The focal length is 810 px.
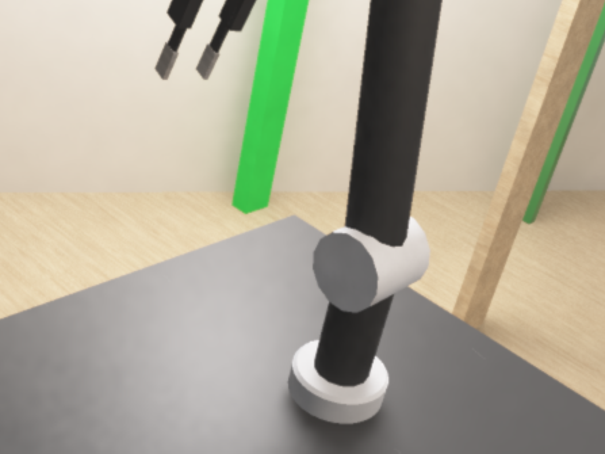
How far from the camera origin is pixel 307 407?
0.85m

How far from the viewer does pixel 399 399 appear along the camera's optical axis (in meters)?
0.90

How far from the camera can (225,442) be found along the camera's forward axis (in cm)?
79.9

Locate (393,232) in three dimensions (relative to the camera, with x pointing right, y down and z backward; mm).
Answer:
(87, 5, -765)

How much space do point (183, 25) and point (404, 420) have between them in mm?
481

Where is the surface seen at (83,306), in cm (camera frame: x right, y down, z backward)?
(-24.8, 9.1, -94.2)

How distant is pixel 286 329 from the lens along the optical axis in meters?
0.97

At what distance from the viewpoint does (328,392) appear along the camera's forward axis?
0.84m

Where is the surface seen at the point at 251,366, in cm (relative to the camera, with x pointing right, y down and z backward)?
(-5.7, 15.6, -90.5)

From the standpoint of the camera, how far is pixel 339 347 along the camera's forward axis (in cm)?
82.8

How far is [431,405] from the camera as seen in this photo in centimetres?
90.3

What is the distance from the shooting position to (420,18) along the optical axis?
68.4 centimetres

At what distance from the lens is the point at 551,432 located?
0.90 meters
